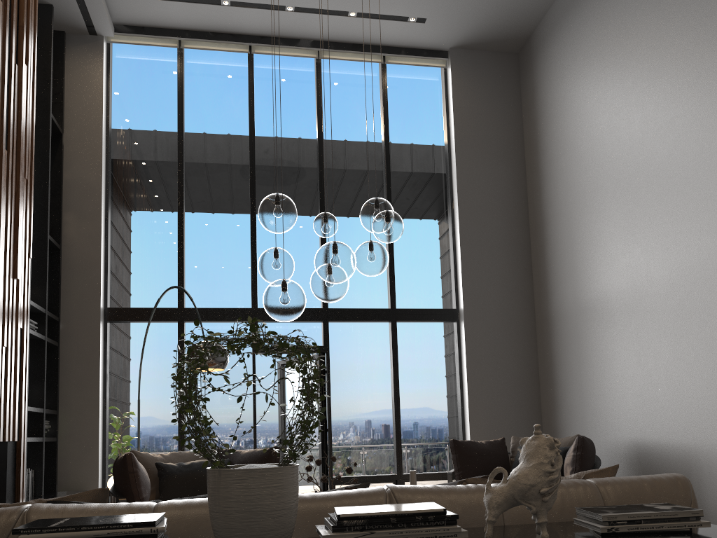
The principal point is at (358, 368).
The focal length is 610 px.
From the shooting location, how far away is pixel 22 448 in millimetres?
5180

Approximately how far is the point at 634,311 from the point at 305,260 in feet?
12.6

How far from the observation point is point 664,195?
5.37 m

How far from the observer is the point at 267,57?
786cm

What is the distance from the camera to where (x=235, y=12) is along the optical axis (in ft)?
23.7

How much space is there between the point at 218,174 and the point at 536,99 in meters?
4.08

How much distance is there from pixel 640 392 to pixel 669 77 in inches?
109

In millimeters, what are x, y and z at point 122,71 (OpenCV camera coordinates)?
(-2896, -3646, 7510)

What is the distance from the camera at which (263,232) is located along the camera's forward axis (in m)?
7.60

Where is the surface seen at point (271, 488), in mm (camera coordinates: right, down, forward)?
(-193, 265, 1358)

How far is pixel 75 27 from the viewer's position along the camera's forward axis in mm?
7086

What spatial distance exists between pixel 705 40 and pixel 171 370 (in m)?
6.08

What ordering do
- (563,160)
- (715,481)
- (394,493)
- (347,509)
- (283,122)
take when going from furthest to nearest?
(283,122)
(563,160)
(715,481)
(394,493)
(347,509)

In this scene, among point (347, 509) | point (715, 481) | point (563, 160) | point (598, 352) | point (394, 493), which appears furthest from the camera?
point (563, 160)

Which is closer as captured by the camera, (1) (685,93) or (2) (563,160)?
(1) (685,93)

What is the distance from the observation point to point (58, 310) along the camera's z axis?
22.2 ft

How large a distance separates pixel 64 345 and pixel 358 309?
133 inches

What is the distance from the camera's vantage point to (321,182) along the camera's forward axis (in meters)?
7.69

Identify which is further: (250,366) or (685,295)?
(250,366)

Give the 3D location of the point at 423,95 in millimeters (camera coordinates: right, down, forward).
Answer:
(873, -3642, 8175)

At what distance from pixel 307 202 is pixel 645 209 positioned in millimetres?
3958

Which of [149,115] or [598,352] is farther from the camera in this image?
[149,115]

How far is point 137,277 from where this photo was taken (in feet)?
23.9
